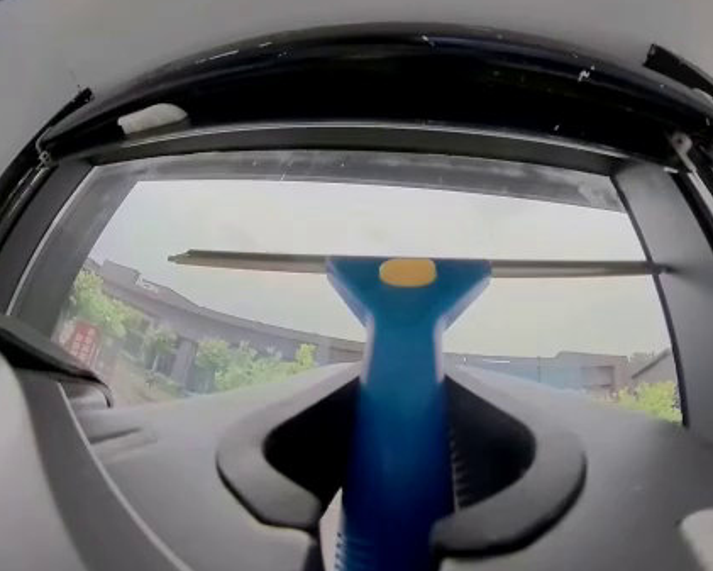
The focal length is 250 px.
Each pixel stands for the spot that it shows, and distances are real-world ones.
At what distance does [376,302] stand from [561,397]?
0.076 meters

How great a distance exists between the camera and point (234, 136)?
0.714 ft

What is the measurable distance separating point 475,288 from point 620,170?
7.64 inches

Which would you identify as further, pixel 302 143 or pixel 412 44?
pixel 302 143

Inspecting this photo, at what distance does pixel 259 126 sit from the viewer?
13.1 centimetres

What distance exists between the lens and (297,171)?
219 millimetres

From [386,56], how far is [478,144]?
10.9 centimetres

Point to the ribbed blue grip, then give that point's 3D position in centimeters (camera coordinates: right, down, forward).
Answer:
(398,407), at (1.3, 4.0, 8.0)

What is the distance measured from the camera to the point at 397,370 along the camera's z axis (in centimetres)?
8.9

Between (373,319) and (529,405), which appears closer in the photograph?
(529,405)

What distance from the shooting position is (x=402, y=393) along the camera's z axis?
3.26 inches

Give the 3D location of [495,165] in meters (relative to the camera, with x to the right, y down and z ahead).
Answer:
(0.114, -0.099, 0.176)

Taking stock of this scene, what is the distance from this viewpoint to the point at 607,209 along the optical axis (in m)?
0.143

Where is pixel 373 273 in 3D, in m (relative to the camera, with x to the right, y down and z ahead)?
(0.008, -0.005, 0.118)

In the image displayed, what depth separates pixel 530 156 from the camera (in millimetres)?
160

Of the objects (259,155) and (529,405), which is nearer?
(529,405)

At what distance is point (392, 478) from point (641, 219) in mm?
235

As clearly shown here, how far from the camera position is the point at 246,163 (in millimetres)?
236
